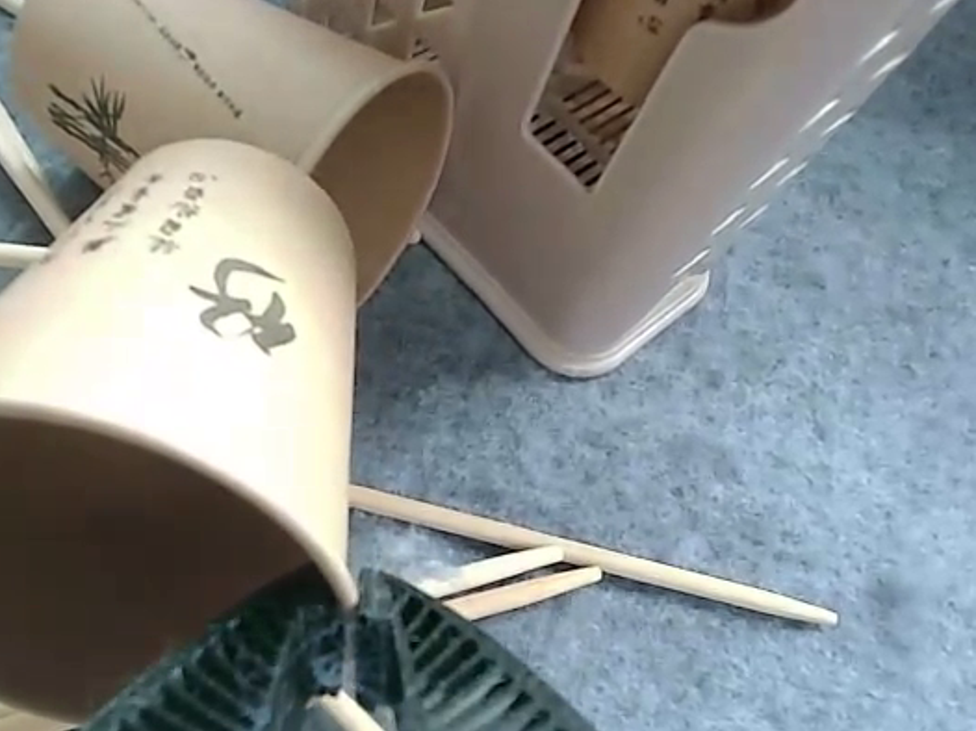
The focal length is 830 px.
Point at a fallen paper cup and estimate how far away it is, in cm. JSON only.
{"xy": [236, 93], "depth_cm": 17.0}
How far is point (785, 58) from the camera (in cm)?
14.1
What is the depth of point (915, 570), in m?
0.232
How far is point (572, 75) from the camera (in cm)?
18.0
